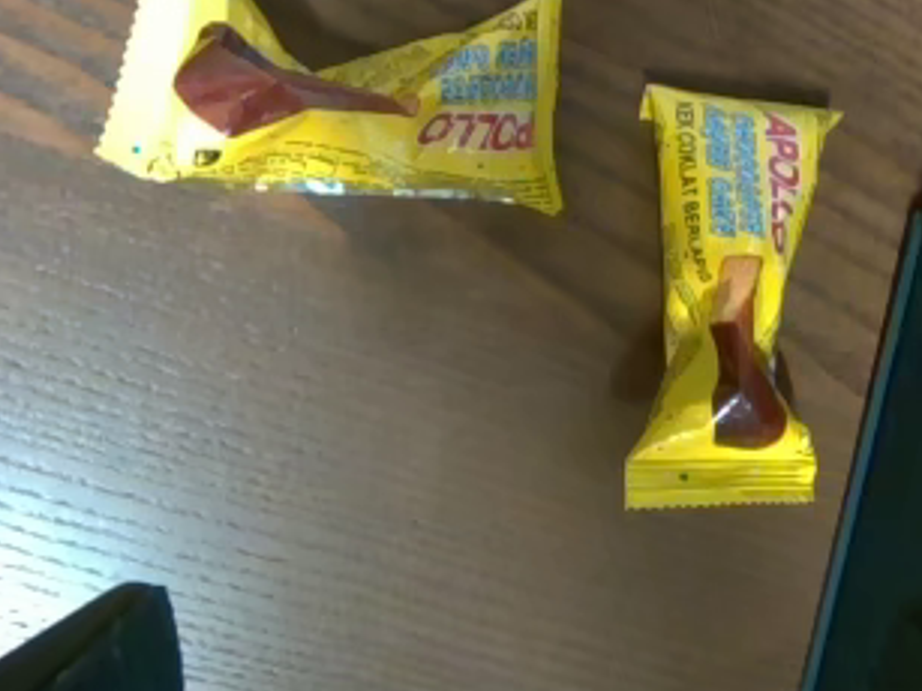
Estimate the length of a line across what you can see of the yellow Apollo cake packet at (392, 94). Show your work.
Actual size ≈ 9.5 cm
Edge pixels: (131, 42), (552, 127)
Size in pixels = sqrt((552 - 131)^2 + (127 - 42)^2) = 429 px
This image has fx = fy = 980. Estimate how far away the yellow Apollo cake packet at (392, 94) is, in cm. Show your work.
Distance from the camera = focal length * actual size / size in pixels = 980 * 9.5 / 429 = 21.7 cm
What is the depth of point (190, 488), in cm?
23.4
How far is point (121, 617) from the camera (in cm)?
8.5
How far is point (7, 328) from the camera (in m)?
0.222
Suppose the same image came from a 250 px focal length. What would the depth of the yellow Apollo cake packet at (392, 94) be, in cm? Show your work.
Distance from the camera = focal length * actual size / size in pixels = 250 * 9.5 / 429 = 5.5 cm
